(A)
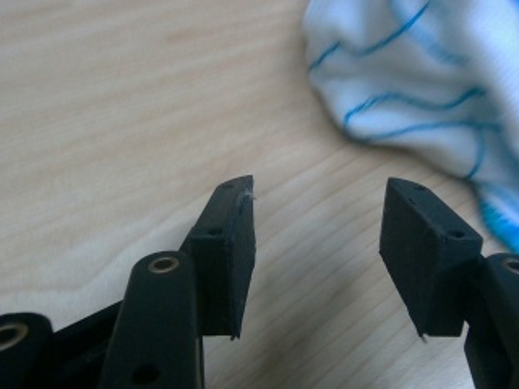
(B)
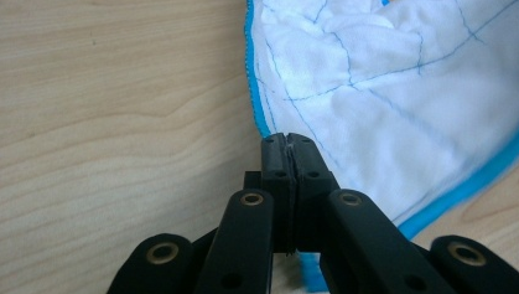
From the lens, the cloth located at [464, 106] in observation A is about 11.7 centimeters away.
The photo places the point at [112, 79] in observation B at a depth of 15.7 centimeters.
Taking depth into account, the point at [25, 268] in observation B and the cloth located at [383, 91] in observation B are 20.4 centimeters apart.
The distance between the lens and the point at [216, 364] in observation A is 10.5 centimeters.
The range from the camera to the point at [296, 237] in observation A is 12.5 centimeters.
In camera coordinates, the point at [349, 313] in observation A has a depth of 11.1 centimeters.
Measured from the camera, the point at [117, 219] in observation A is 13.0 centimeters away.
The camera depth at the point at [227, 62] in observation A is 17.3 centimeters.
